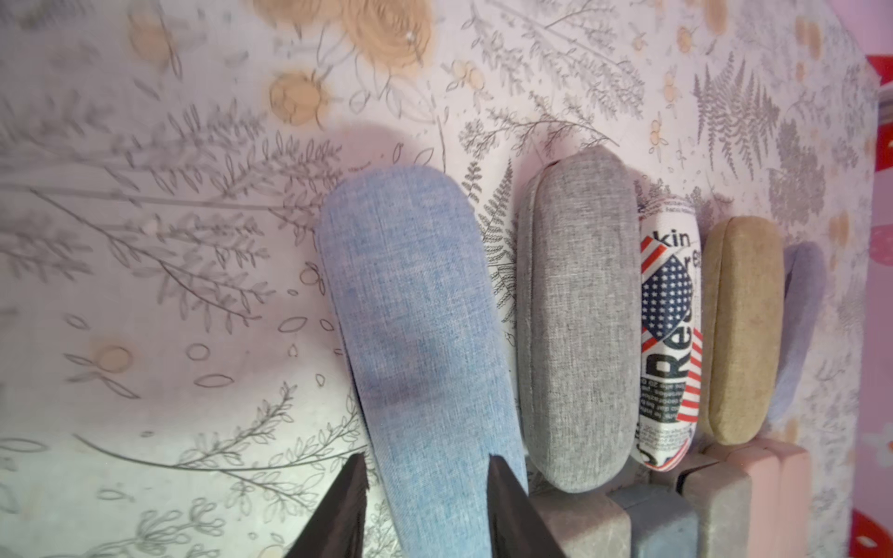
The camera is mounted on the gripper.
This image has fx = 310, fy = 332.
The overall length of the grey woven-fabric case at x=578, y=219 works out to 15.8 cm.
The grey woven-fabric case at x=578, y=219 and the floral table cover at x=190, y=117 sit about 16.0 cm from each other.
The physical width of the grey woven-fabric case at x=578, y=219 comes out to 6.0 cm.
